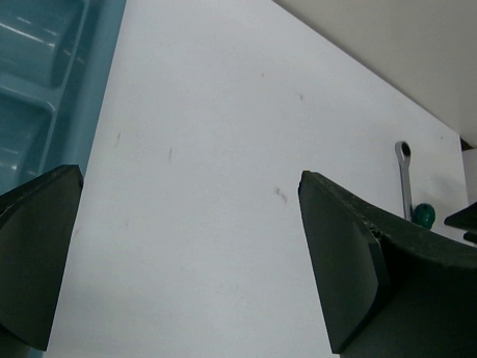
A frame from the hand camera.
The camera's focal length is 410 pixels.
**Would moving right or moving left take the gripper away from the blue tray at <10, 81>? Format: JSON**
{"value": "right"}

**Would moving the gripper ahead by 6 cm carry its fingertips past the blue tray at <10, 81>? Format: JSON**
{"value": false}

